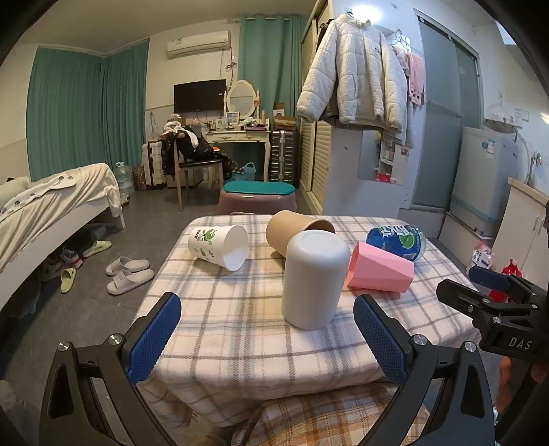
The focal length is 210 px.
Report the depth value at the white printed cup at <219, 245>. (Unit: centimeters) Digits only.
29.4
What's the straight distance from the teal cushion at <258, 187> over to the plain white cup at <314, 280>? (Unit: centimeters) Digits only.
75.3
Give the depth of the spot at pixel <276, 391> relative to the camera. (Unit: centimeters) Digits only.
18.0
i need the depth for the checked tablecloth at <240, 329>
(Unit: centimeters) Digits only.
22.9
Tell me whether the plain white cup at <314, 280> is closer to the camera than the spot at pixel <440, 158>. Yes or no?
yes
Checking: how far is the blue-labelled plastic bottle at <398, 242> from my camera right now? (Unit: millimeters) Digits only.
308
